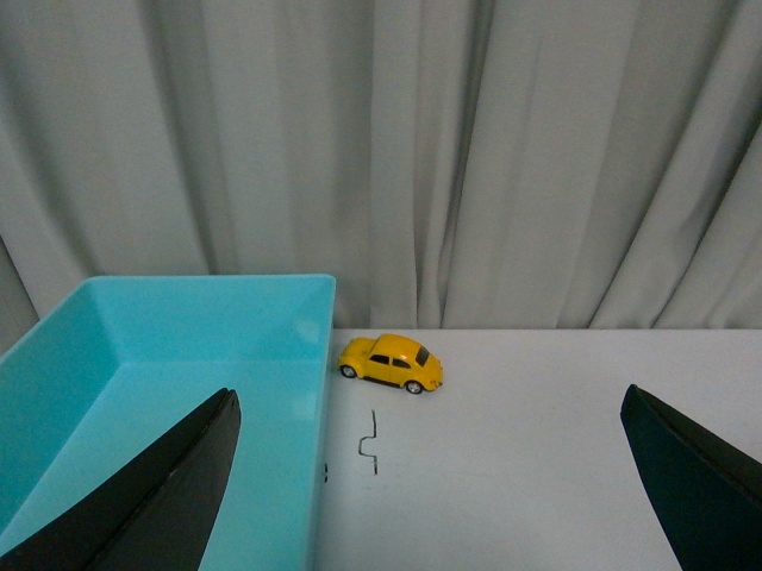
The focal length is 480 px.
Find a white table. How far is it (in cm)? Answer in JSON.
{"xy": [548, 452], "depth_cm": 41.3}
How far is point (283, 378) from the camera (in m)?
0.478
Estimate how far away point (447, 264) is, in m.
0.522
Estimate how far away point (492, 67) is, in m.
0.390
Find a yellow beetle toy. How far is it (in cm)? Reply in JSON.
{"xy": [392, 365], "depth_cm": 46.1}
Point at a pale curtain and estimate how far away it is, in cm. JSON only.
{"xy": [476, 156], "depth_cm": 43.2}
